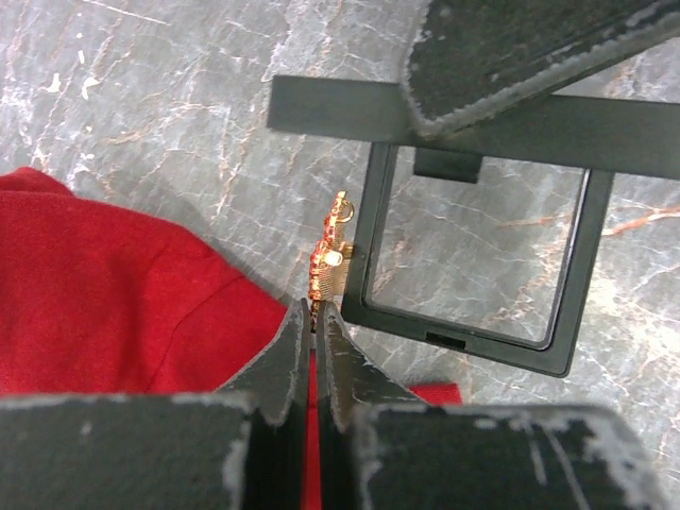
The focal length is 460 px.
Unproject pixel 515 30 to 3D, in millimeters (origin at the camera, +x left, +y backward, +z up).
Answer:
(-23, -61, 30)

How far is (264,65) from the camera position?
0.22m

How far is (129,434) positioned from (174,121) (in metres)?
0.23

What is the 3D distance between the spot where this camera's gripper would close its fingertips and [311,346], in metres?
0.04

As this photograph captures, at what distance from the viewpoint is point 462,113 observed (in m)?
0.07

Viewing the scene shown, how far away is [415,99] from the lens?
0.07 metres

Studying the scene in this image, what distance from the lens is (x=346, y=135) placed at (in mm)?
80

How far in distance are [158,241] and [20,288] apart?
55 mm

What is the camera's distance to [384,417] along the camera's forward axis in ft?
0.11

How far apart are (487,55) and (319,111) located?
30 mm

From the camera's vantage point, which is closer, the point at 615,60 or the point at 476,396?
the point at 615,60

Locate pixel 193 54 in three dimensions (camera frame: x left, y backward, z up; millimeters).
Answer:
(75, -233, 103)

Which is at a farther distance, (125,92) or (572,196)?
(125,92)

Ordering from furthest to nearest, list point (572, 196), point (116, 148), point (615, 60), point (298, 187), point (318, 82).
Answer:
point (116, 148) → point (298, 187) → point (572, 196) → point (318, 82) → point (615, 60)

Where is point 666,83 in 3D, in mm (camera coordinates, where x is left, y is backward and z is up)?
(-126, -181, 66)

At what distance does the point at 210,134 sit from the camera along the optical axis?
22.6 cm

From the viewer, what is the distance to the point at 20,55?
0.26 meters

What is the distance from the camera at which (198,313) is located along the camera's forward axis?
193mm

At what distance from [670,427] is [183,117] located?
9.79 inches

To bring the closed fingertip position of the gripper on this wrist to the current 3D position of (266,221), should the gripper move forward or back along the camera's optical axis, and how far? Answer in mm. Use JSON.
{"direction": "forward", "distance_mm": 66}

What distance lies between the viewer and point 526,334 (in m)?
0.18

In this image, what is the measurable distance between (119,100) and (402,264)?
175 mm

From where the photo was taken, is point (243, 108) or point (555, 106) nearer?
point (555, 106)

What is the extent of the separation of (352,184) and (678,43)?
0.14 metres

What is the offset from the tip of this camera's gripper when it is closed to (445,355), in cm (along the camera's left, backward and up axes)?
(-5.1, -4.2, -2.2)

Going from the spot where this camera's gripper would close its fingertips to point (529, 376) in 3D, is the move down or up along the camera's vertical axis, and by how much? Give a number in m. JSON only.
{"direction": "down", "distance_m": 0.029}

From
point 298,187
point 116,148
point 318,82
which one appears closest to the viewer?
point 318,82
